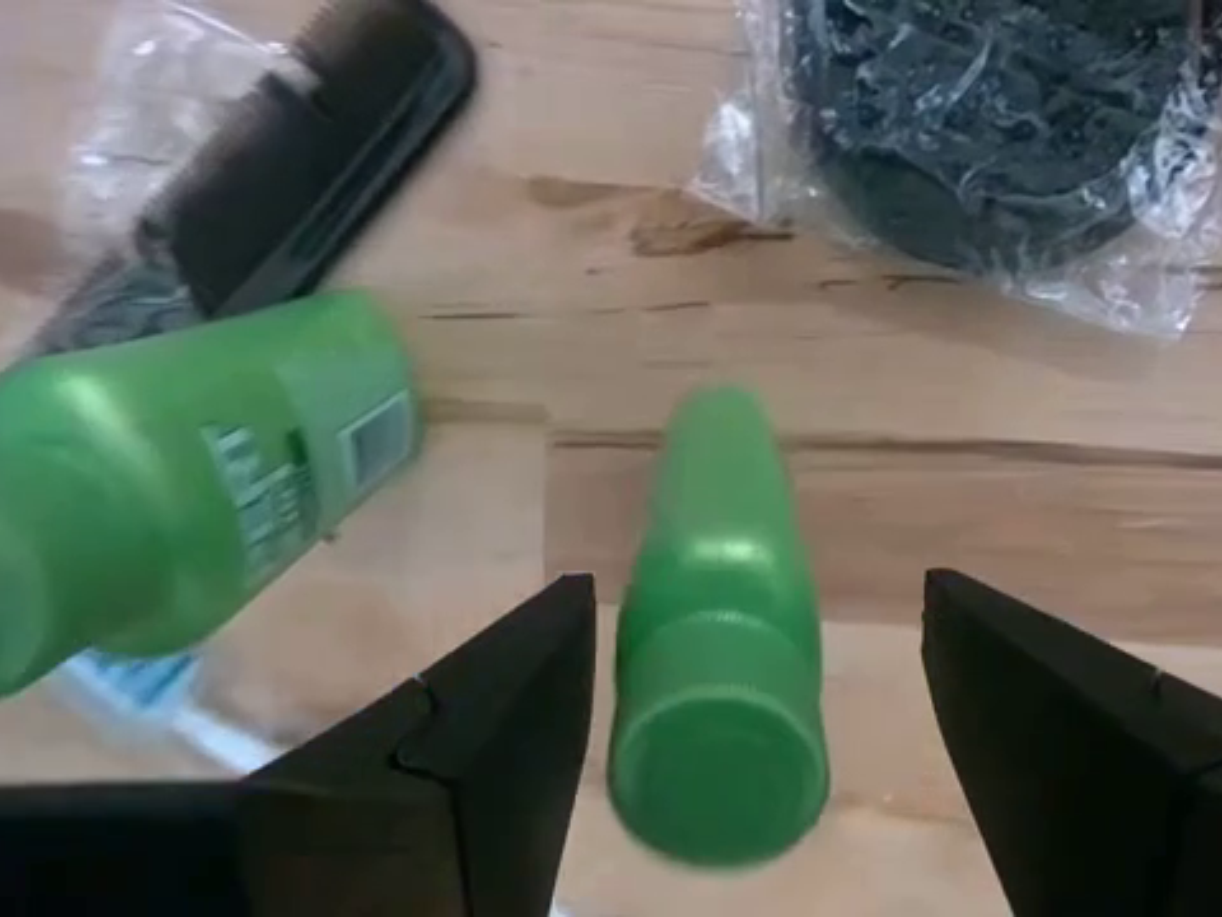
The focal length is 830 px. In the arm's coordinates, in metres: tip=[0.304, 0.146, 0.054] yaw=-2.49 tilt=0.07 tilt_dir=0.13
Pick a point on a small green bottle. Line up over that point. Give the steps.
Small green bottle: pixel (716, 625)
Going straight down, the gripper lands at: (771, 597)
Gap right in the image ≈ -0.006 m
Gap up in the image ≈ 0.008 m (measured in the arm's xy plane; from this camera angle, the point appears below the landing spot)
Image right, in the arm's axes = (cos(yaw), sin(yaw)) = (cos(-2.49), sin(-2.49)) = (-0.795, -0.606)
Image up, in the arm's axes = (-sin(yaw), cos(yaw)) = (0.606, -0.795)
Move = gap right × image right + gap up × image up = -0.006 × (-0.795, -0.606) + 0.008 × (0.606, -0.795) = (0.010, -0.003) m
Goal = tip + move = (0.304, 0.146) + (0.010, -0.003) = (0.314, 0.143) m
Length of the move = √(0.010² + (-0.003)²) = 0.010 m
Lined up before the move (within 0.02 m)? 0.010 < 0.02, so yes
